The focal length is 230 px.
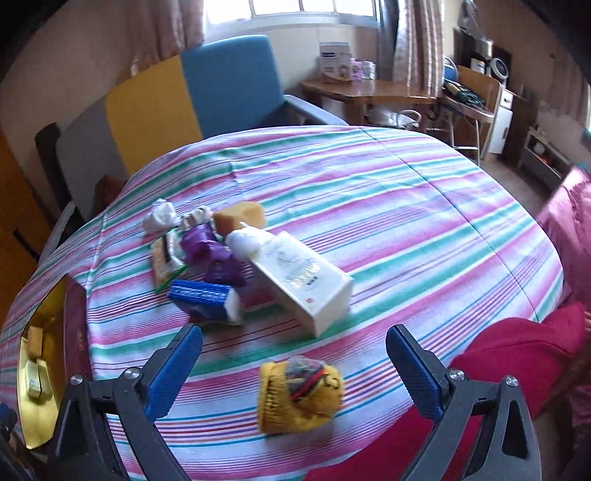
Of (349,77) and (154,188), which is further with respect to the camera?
(349,77)

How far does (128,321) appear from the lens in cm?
24.8

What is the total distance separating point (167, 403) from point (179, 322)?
0.202 metres

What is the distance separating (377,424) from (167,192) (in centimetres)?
51.8

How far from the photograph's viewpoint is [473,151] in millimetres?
1230

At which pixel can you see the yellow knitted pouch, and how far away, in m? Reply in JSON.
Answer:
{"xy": [300, 395], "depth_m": 0.143}

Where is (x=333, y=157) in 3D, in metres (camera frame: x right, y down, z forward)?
(0.079, -0.203, 0.421)

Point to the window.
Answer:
[310, 9]

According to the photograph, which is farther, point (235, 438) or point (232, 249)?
point (232, 249)

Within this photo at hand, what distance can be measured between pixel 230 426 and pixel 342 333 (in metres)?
0.147

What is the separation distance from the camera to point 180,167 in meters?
0.411

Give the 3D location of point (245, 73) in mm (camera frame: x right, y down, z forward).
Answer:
(-201, -755, 684)

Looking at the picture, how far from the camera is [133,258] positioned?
12.77 inches

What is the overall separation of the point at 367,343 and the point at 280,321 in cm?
9.4

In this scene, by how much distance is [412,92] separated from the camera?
789 mm

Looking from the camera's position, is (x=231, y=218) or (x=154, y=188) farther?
(x=154, y=188)

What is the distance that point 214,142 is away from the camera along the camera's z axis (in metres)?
0.434

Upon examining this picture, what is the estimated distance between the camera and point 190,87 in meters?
0.646

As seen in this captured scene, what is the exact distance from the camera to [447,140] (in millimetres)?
1219
